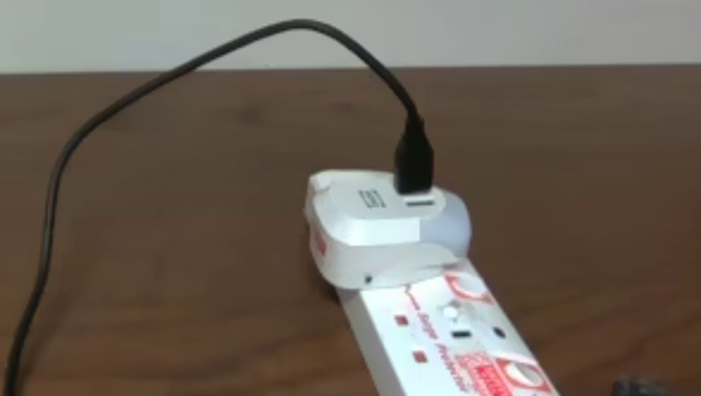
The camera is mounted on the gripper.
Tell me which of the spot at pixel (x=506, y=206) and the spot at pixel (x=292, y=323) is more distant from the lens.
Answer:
spot at pixel (x=506, y=206)
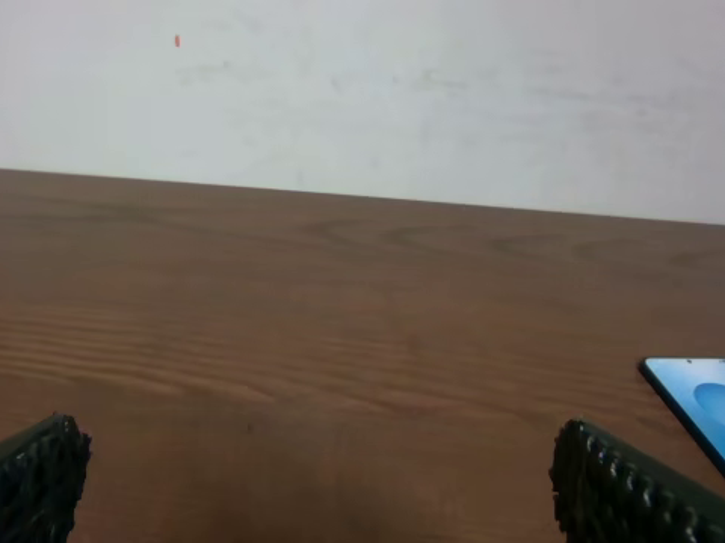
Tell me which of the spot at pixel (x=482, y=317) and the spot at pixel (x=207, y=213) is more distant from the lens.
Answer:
spot at pixel (x=207, y=213)
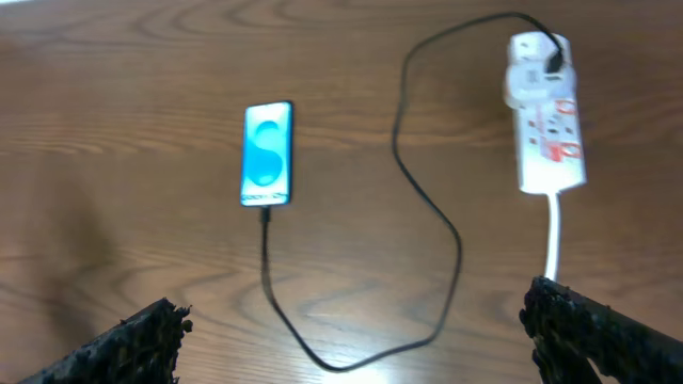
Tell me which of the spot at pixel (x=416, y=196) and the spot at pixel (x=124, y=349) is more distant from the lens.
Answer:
spot at pixel (x=416, y=196)
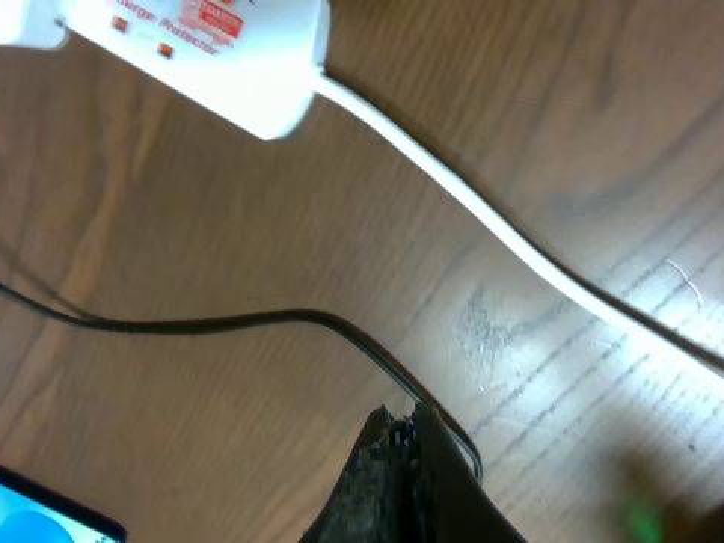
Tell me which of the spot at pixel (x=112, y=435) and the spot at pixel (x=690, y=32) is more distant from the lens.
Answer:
spot at pixel (x=112, y=435)
